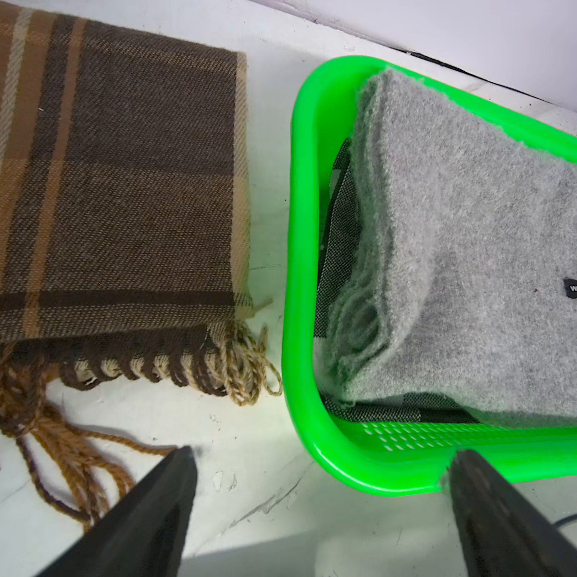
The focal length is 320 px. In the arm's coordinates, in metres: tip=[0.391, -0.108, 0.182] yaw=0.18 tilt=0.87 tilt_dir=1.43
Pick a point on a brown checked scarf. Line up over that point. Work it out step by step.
Brown checked scarf: at (61, 187)
Spot straight below the gripper: (254, 431)
Gap right in the picture ≈ -0.135 m
Gap up in the picture ≈ 0.136 m
Picture right, in the arm's axes = (cos(yaw), sin(yaw)) = (cos(0.18), sin(0.18)) = (0.984, 0.179)
Picture up, in the arm's axes = (-sin(yaw), cos(yaw)) = (-0.179, 0.984)
Move = gap right × picture right + gap up × picture up = -0.135 × (0.984, 0.179) + 0.136 × (-0.179, 0.984) = (-0.157, 0.110) m
Target = tip + move = (0.391, -0.108) + (-0.157, 0.110) = (0.234, 0.002) m
Distance to move = √((-0.157)² + 0.110²) = 0.192 m
Lined up before the move (within 0.02 m)? 0.192 ≥ 0.02, so no
